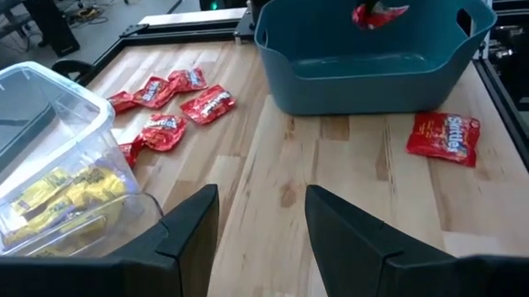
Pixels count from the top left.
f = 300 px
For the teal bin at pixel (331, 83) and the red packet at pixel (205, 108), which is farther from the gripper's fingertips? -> the red packet
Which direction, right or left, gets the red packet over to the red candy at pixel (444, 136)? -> right
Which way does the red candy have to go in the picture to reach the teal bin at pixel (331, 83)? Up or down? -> up
